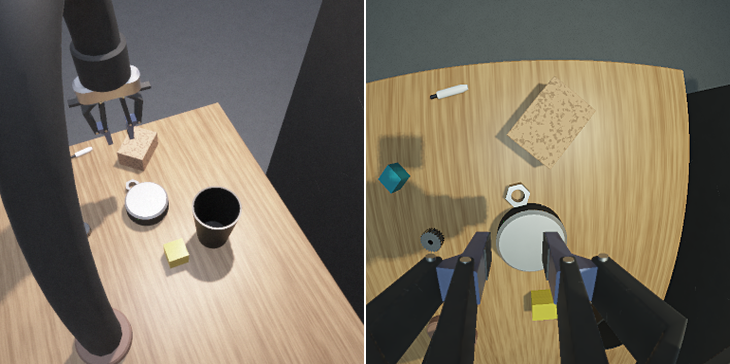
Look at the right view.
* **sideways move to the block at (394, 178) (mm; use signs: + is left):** 151
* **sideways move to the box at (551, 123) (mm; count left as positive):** -35
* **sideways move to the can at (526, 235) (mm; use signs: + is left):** -11
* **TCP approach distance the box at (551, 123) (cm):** 10.9
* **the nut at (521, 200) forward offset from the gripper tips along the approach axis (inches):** 5.6
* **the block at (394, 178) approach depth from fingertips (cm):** 12.3
